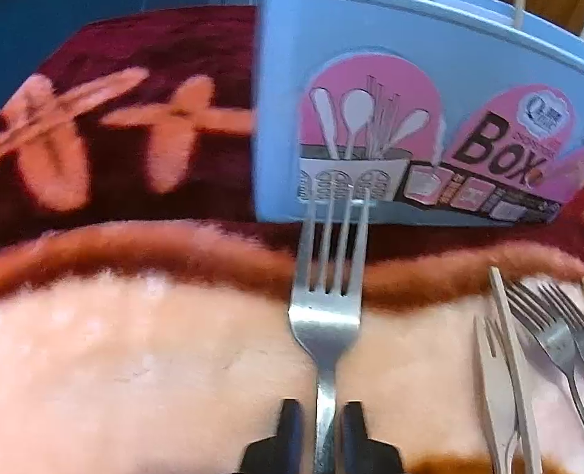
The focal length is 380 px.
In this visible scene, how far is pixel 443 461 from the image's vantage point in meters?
0.105

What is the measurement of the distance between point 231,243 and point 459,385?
4.19 inches

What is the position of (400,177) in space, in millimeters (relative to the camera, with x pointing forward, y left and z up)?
(150, -44, 26)

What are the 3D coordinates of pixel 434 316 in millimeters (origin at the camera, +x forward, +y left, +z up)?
(140, -57, -30)

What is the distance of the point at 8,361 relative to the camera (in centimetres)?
11.3

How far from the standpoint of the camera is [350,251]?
0.155 metres

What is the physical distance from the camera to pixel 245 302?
13.7cm

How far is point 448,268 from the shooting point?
0.157 metres

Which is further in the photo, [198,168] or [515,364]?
[198,168]

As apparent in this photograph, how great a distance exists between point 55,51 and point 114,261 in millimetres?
293

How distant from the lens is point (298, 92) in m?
0.120

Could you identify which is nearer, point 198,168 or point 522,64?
point 522,64

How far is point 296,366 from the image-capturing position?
0.404 feet

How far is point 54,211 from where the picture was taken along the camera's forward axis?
0.544 ft

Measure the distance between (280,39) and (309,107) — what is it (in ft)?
0.088

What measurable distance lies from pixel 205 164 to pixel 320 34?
0.100 meters

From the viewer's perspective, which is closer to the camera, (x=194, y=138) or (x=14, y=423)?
(x=14, y=423)
